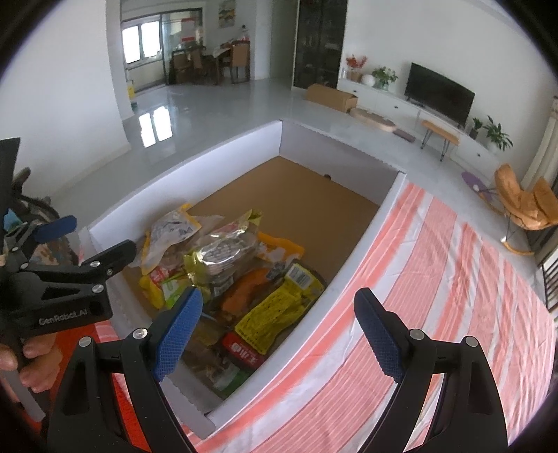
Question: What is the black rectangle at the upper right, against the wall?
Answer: It looks like a flat TV screen.

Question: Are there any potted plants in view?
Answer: Yes, there are potted plants in the background.

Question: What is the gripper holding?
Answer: The gripper's dark jaws at the bottom edge don't appear to be holding anything.

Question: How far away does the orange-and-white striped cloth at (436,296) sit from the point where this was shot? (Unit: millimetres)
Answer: 270 millimetres

